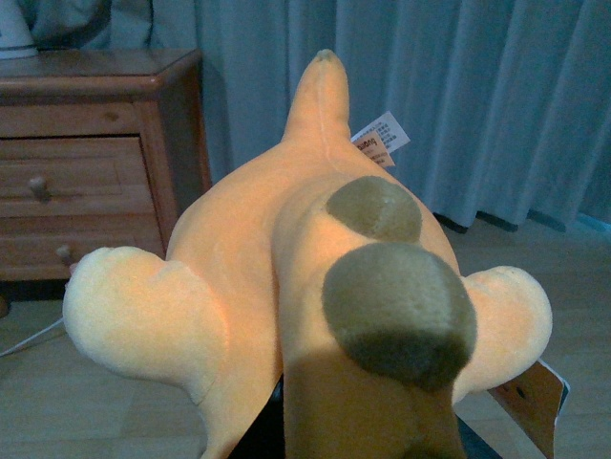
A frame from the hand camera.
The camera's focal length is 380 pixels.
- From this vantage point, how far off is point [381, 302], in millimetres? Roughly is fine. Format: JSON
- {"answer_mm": 57}
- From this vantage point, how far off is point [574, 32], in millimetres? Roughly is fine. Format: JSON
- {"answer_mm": 823}
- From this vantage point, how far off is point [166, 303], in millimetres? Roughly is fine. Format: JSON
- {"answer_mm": 115}
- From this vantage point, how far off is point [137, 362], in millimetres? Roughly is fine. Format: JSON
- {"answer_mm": 112}
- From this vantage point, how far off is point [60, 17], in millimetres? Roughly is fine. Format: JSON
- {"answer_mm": 825}
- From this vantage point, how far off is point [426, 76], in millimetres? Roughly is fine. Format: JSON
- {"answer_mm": 932}
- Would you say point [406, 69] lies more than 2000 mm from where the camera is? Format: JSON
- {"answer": false}
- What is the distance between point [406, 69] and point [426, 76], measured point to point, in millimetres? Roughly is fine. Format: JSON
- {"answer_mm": 62}
